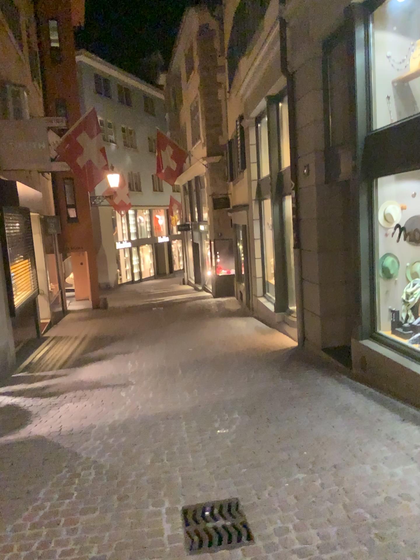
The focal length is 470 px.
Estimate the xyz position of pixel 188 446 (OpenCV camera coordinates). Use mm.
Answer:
(-175, 1439, 3887)

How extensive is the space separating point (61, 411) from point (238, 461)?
2.28m

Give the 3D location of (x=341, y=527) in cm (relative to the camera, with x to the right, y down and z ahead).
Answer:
(74, 142, 261)

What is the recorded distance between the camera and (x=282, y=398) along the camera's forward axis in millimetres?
4863

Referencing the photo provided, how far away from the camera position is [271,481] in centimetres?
319

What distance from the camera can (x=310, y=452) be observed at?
141 inches

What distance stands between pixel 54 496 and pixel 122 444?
0.89 metres

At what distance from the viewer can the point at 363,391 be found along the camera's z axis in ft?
16.0

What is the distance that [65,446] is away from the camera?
4.03 metres

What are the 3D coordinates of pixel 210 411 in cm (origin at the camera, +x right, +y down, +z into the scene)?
(1, 139, 470)

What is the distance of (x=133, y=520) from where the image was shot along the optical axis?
2830mm

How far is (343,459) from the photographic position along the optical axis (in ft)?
11.2

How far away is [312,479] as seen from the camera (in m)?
3.17

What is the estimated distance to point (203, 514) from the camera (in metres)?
2.88
